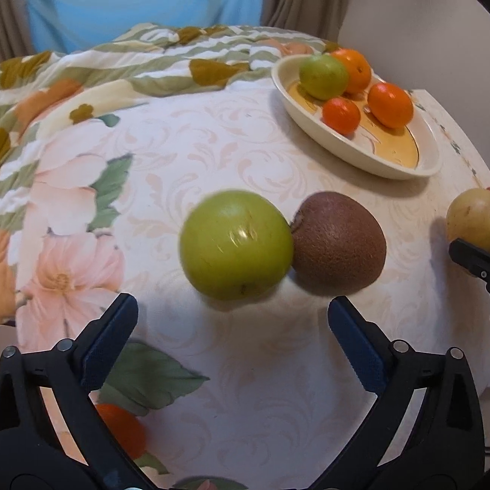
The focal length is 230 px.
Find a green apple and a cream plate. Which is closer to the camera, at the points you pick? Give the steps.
Green apple: pixel (236, 244), depth ≈ 9.4 cm
Cream plate: pixel (284, 72), depth ≈ 20.1 cm
Depths: 9.4 < 20.1
Answer: green apple
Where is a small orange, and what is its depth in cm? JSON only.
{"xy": [391, 106], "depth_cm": 17.7}
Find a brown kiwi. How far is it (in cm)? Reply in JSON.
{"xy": [339, 239], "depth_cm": 10.4}
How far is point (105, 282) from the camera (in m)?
0.125
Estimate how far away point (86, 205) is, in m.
0.147
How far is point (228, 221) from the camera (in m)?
0.097
